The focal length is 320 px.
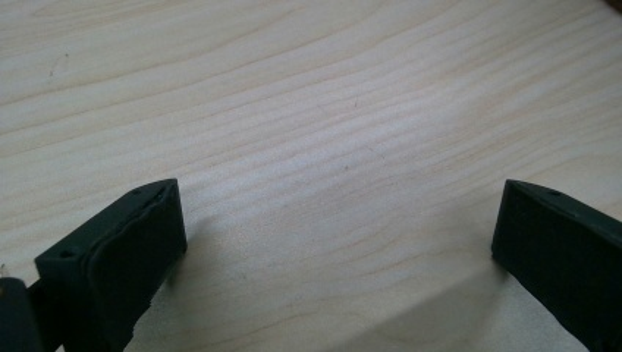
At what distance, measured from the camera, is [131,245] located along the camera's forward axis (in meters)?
0.066

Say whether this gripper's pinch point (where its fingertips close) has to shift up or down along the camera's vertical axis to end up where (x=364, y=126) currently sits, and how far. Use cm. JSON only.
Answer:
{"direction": "up", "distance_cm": 2.5}

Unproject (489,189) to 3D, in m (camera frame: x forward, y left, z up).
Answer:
(0.104, -0.059, -0.004)

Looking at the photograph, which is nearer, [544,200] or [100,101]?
[544,200]

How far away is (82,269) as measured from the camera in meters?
0.055

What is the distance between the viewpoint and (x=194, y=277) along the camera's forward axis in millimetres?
93

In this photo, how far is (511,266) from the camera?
0.085 meters

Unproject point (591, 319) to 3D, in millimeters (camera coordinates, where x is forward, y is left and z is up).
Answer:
(58, -52, -26)

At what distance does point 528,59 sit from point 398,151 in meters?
0.074

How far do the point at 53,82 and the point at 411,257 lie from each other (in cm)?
15.0

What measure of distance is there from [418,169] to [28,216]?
0.128 m

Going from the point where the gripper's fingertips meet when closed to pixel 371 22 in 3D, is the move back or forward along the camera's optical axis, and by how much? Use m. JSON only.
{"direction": "forward", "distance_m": 0.027}

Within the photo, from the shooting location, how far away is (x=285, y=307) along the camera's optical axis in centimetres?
8.9

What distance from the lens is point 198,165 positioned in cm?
10.9

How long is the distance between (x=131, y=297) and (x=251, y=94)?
82mm

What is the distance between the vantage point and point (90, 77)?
0.127 m

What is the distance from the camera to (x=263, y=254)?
9.6cm

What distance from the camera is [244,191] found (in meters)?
0.105

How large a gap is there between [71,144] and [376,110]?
11.1 centimetres

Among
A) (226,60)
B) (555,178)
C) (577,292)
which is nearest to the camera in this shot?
(577,292)

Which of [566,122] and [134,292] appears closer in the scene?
[134,292]

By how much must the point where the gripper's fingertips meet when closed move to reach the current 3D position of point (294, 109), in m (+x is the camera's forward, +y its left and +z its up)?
(0.006, 0.016, 0.033)

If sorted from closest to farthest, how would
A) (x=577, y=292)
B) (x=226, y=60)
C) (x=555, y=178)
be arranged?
(x=577, y=292), (x=555, y=178), (x=226, y=60)

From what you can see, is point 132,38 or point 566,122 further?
point 132,38

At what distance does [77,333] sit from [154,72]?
10.2 centimetres

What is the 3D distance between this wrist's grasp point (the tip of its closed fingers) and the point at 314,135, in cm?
2.3

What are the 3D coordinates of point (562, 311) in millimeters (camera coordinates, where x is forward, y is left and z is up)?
(64, -51, -27)
